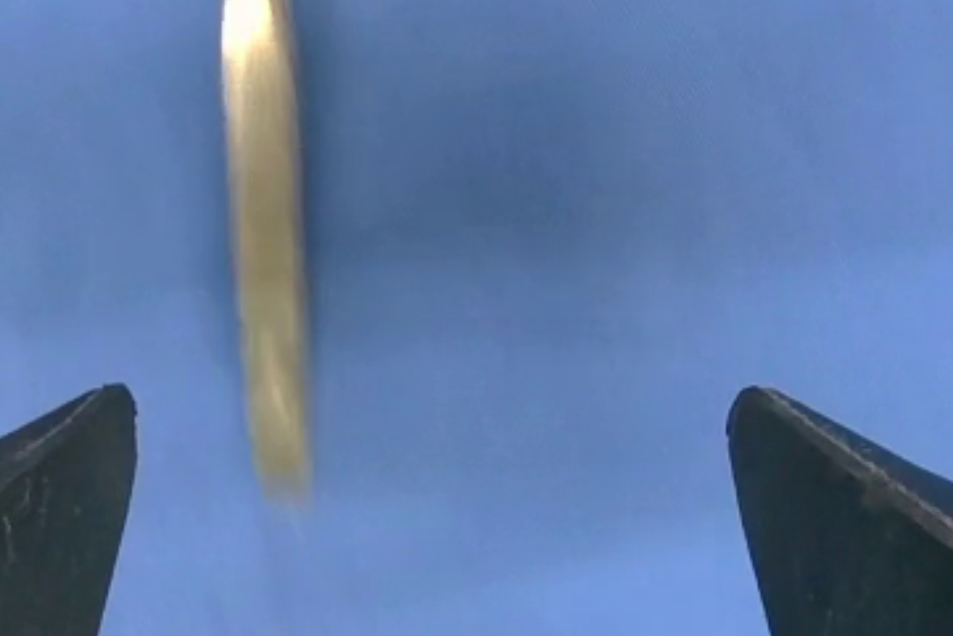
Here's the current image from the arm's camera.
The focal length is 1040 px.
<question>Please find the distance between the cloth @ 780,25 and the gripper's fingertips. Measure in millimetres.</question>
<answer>Measured at the fingertips, my distance to the cloth @ 780,25 is 85 mm.</answer>
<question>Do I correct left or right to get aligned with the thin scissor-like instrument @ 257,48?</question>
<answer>In the photo, the thin scissor-like instrument @ 257,48 is found to the left of the gripper.</answer>
